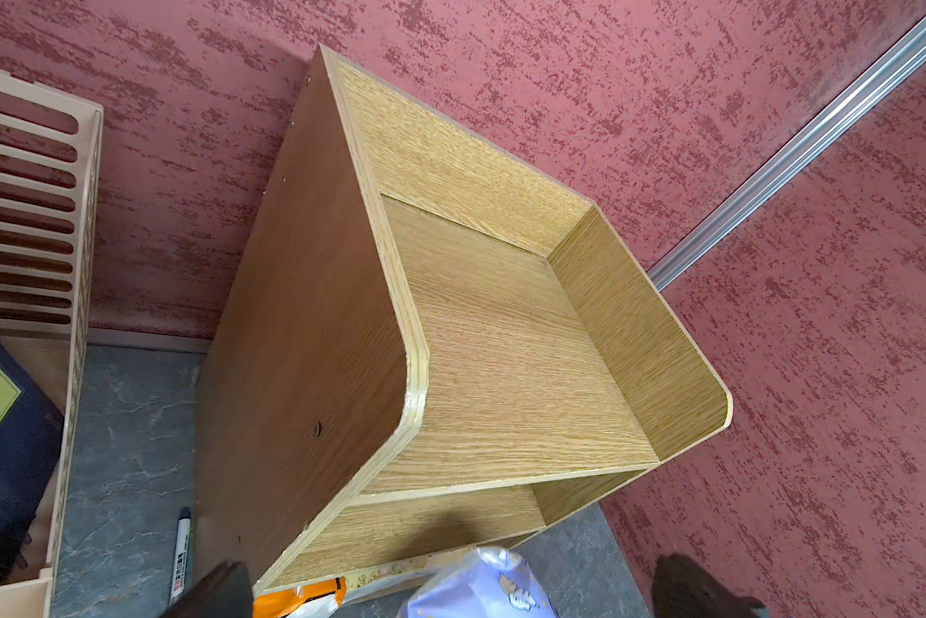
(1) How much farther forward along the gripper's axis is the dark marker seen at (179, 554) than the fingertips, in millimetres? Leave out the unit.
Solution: 213
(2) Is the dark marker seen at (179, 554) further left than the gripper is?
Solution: yep
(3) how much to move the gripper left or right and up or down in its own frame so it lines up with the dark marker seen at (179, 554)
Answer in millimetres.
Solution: left: 263; down: 267
